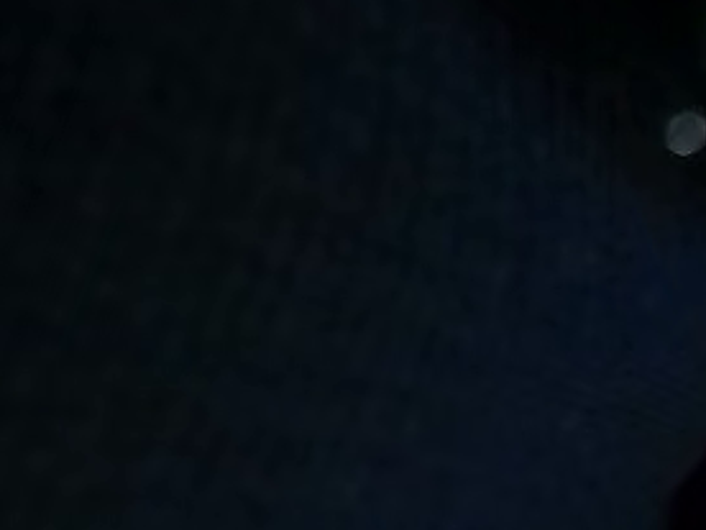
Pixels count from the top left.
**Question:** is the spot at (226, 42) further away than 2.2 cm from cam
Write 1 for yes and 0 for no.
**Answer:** 1

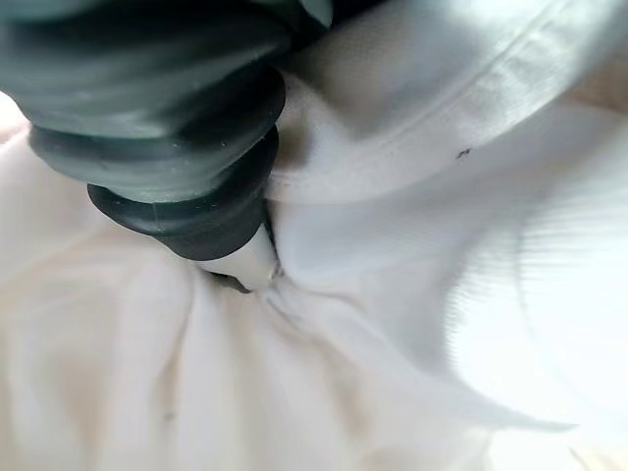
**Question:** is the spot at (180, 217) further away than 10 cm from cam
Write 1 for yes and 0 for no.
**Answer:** 0

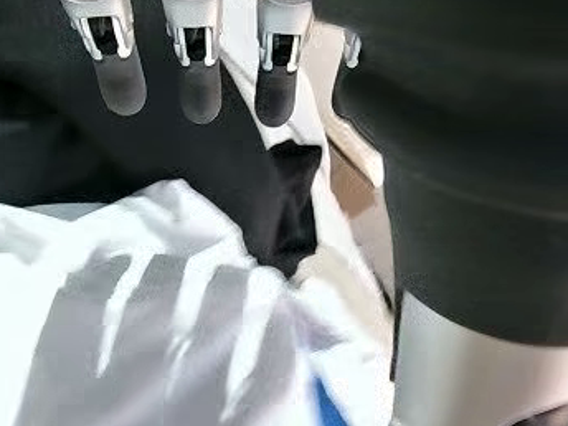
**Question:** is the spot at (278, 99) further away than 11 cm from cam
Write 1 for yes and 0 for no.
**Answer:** 1

